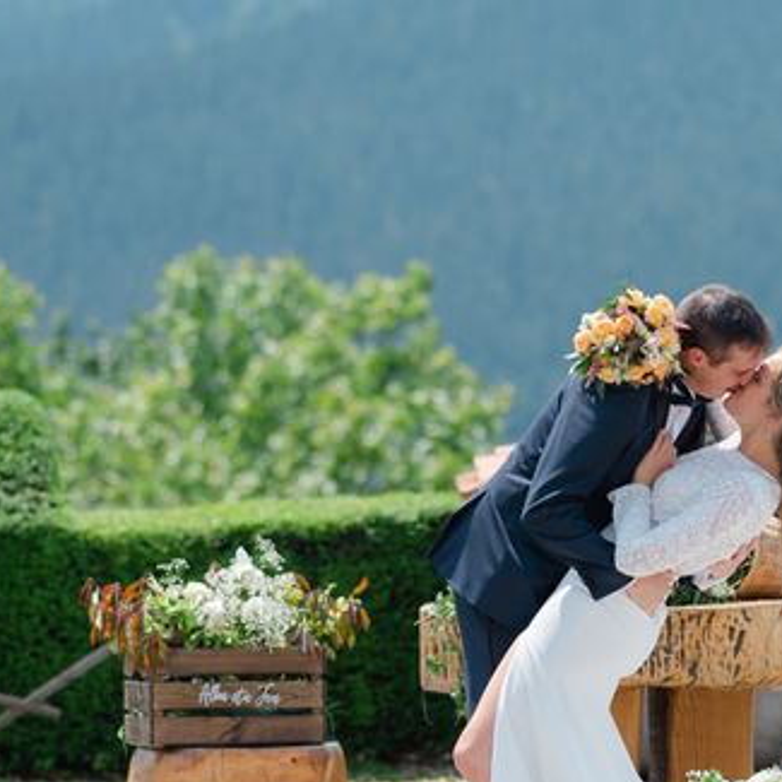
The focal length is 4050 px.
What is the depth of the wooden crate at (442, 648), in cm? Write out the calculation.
Edges: (434, 605), (435, 693)
Physical size ≈ 31.5 cm
Size in pixels = √((435 - 434)² + (693 - 605)²) = 88 px
Depth = focal length × physical size / size in pixels = 4050 × 31.5 / 88 = 1449.7 cm
